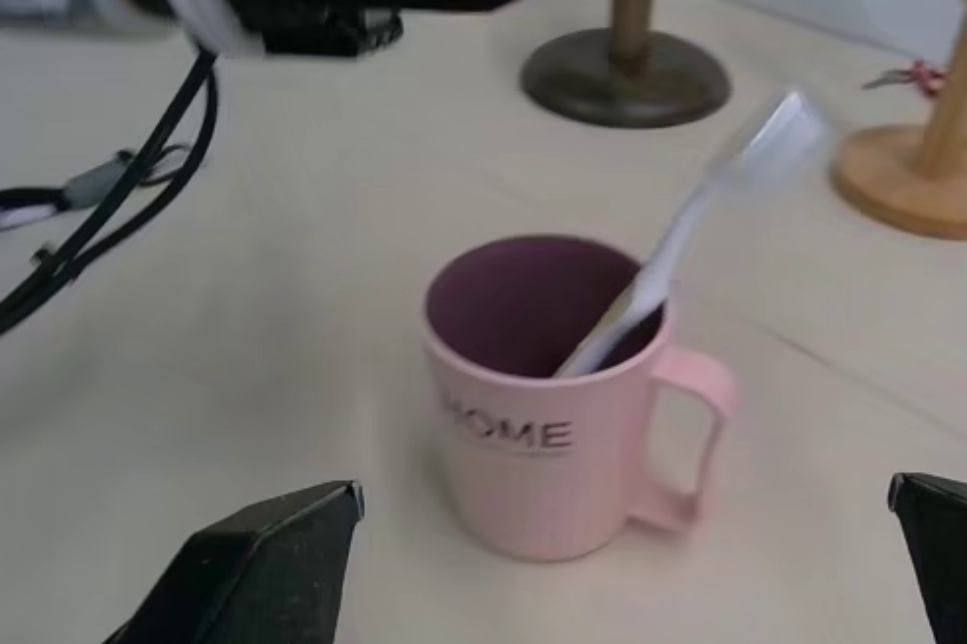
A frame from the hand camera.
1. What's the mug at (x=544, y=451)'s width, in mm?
It's about 92 millimeters across.
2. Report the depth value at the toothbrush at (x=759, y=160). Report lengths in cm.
22.3 centimeters or so.
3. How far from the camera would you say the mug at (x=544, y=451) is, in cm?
Depth: 23.7 centimeters.
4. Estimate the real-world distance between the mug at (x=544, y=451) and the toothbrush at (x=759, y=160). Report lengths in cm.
Around 10.6 centimeters.
